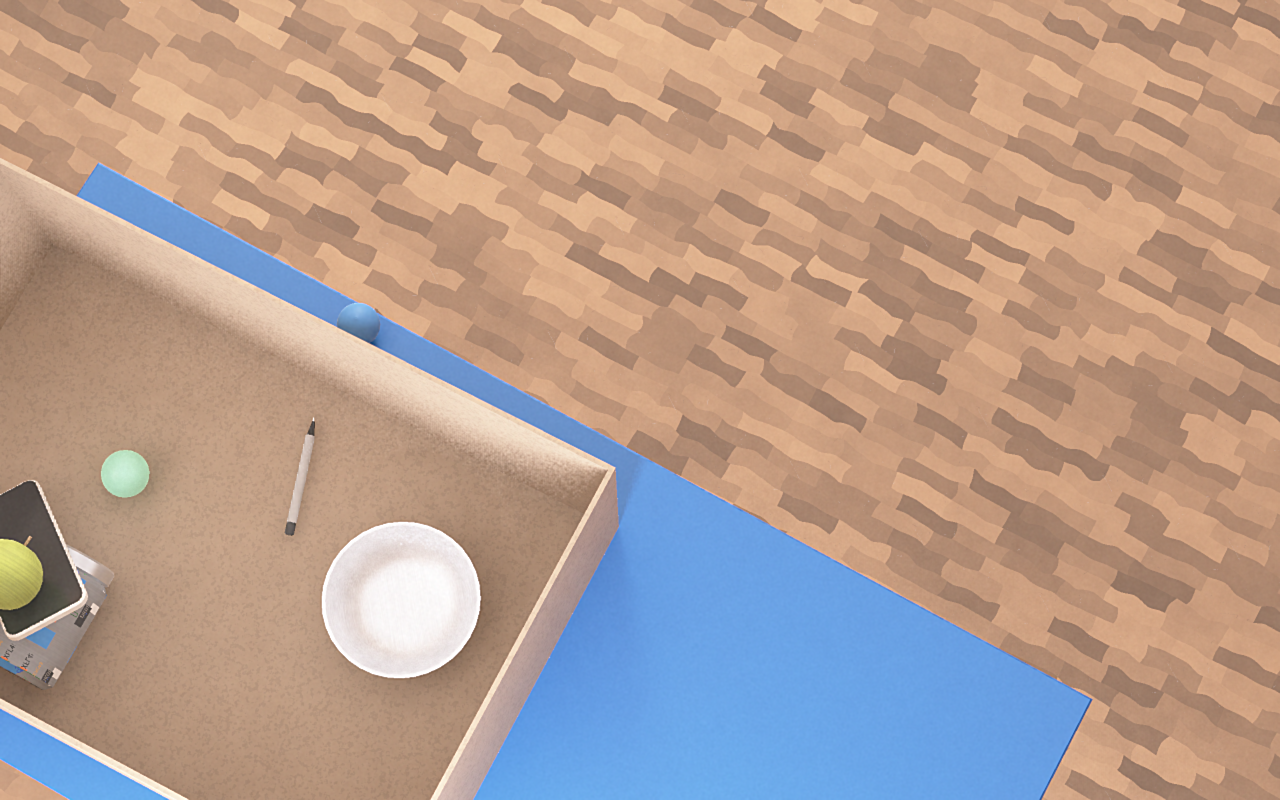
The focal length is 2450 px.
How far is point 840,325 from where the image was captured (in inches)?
125.00

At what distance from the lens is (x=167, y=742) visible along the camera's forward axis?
2171mm

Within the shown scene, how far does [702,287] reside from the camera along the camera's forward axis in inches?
125.58

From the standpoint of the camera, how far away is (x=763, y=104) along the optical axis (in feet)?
10.69

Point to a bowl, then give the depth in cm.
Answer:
(401, 600), 220.0 cm

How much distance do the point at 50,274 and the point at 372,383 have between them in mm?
355

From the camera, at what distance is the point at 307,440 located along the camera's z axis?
7.337ft

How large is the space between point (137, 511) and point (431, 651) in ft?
0.99

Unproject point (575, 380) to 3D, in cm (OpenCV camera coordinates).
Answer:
(-8.3, -2.5, 315.6)

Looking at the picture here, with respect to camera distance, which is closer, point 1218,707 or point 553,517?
point 553,517

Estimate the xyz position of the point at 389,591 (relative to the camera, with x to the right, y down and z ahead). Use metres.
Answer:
(-0.225, 0.172, 2.203)

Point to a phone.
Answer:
[53,556]

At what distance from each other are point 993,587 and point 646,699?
100.0 cm

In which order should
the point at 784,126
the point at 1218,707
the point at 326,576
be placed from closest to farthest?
the point at 326,576 → the point at 1218,707 → the point at 784,126

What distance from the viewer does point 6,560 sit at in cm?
206.6

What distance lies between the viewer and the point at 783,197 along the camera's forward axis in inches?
126.89

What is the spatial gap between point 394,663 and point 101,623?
0.27 m

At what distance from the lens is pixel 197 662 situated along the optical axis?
7.185 feet

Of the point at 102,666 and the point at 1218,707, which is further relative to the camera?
the point at 1218,707
